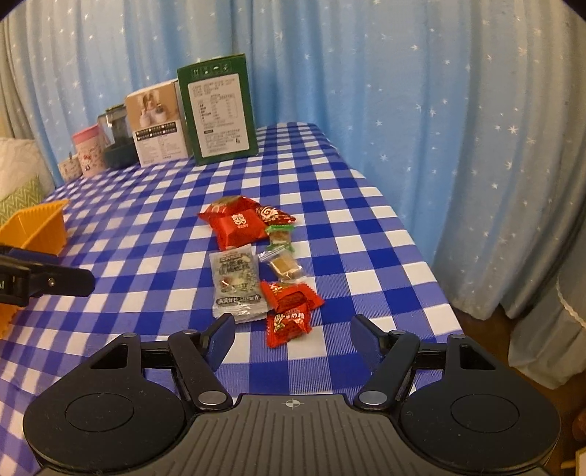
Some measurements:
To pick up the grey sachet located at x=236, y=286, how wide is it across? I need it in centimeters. Looks like 3.9 centimeters.
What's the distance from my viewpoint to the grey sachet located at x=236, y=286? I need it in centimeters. Somewhere near 22.1 centimeters.
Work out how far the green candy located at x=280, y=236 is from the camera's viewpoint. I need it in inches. The green candy located at x=280, y=236 sits about 11.1 inches away.
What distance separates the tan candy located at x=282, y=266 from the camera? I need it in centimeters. It's about 24.8 centimeters away.
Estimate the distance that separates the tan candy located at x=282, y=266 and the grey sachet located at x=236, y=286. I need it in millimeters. ~48 millimeters
